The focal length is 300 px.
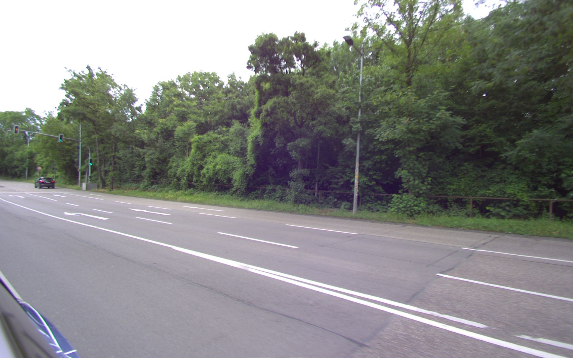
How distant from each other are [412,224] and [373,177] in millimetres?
3908

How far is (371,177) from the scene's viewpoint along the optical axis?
48.8 ft

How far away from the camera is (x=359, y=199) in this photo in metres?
15.9

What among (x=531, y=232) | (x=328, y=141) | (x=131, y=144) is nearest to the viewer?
(x=531, y=232)

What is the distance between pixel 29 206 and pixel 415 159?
65.0ft

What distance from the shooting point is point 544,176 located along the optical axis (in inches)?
417

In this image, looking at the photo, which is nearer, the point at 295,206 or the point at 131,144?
the point at 295,206

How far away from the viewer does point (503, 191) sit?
36.6 ft

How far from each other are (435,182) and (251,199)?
37.9 feet

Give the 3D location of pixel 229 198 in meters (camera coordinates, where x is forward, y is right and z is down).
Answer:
(21.50, -3.81, 1.44)

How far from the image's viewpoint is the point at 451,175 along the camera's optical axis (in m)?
12.6

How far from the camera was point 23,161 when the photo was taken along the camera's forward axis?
239 ft

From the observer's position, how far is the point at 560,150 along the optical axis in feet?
33.2

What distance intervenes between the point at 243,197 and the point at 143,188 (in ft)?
53.3

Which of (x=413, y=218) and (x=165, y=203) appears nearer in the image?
(x=413, y=218)

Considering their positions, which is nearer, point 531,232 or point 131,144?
point 531,232

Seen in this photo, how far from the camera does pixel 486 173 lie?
12121 millimetres

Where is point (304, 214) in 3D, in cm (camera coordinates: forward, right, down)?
(1463, 110, 175)

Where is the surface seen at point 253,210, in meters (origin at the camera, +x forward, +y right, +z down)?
(16.38, -1.58, 1.74)

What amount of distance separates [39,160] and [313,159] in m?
73.7

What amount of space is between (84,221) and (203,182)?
15.0 m

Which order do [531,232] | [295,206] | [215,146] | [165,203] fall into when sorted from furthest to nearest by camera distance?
1. [215,146]
2. [165,203]
3. [295,206]
4. [531,232]

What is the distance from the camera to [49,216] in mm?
11972
